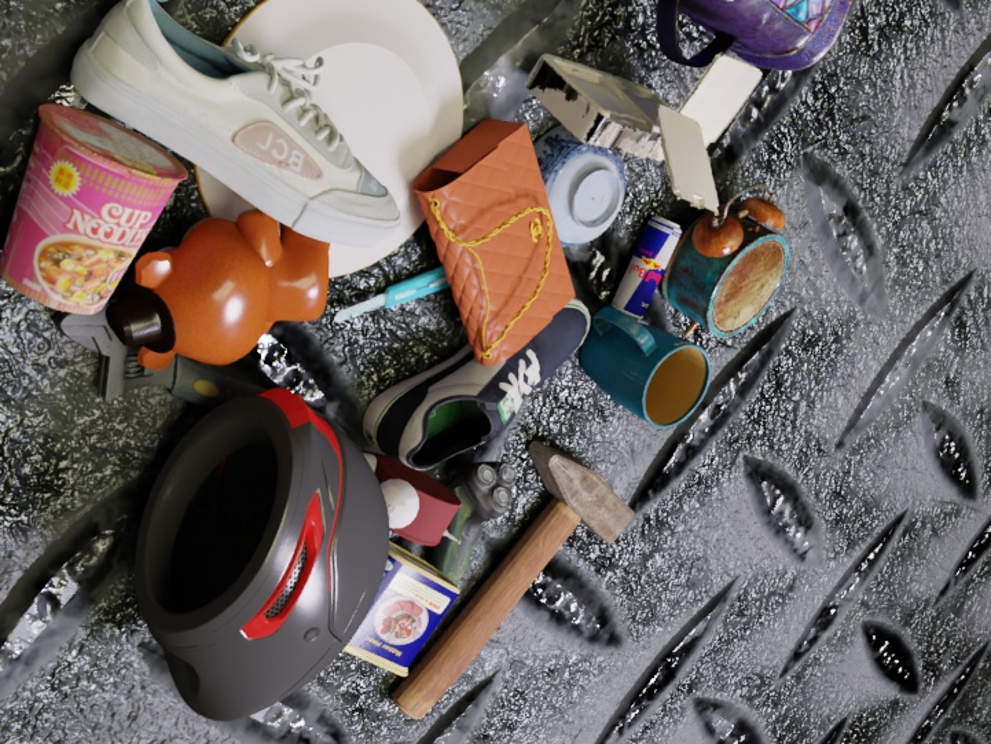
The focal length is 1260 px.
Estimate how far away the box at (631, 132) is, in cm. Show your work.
Edge pixels: (526, 81), (759, 81)
Physical size ≈ 18.4 cm
Size in the image = 759 − 526 = 233 px
Depth = focal length × physical size / size in the image = 1260 × 18.4 / 233 = 99.5 cm
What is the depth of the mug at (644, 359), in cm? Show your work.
Edge pixels: (583, 343), (703, 398)
Physical size ≈ 12.2 cm
Size in the image = √((703 − 583)² + (398 − 343)²) = 132 px
Depth = focal length × physical size / size in the image = 1260 × 12.2 / 132 = 116.5 cm
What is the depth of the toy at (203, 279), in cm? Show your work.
Edge pixels: (125, 345), (322, 241)
Physical size ≈ 15.6 cm
Size in the image = √((322 − 125)² + (345 − 241)²) = 223 px
Depth = focal length × physical size / size in the image = 1260 × 15.6 / 223 = 88.1 cm
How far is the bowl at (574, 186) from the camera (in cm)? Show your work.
Edge pixels: (563, 128), (563, 246)
Physical size ≈ 10.1 cm
Size in the image = 246 − 128 = 118 px
Depth = focal length × physical size / size in the image = 1260 × 10.1 / 118 = 107.8 cm
